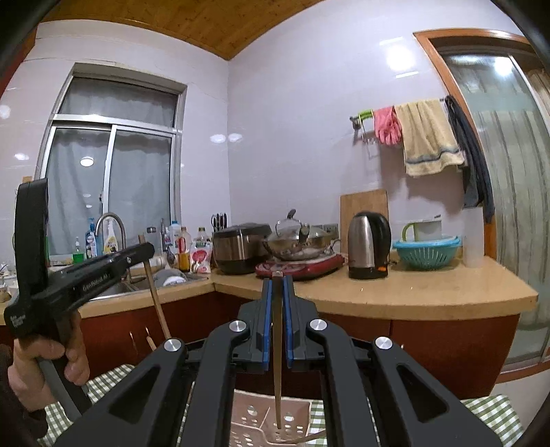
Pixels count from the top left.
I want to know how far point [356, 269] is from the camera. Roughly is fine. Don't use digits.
sixty-nine centimetres

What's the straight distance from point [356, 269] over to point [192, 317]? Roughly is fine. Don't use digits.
sixty-eight centimetres

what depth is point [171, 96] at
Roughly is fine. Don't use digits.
one hundred forty-eight centimetres

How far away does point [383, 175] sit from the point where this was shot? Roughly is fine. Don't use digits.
ninety-four centimetres

